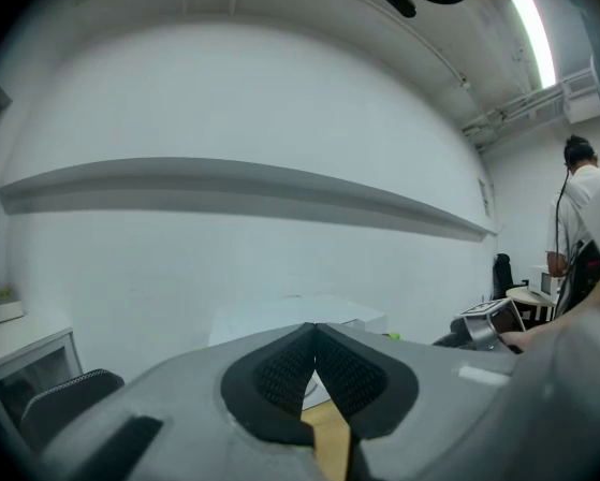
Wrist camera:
the spot at pixel column 319, row 292 depth (from camera): 71.8 cm
the spot at pixel column 220, row 143 depth: 50.5 cm
how much farther the spot at pixel column 406, row 265 is than the spot at pixel column 294, row 247: 20.3 cm
nearer the camera, the spot at pixel column 220, row 226 or the spot at pixel column 391, row 110: the spot at pixel column 220, row 226
the spot at pixel column 204, row 227 observed depth: 61.0 cm
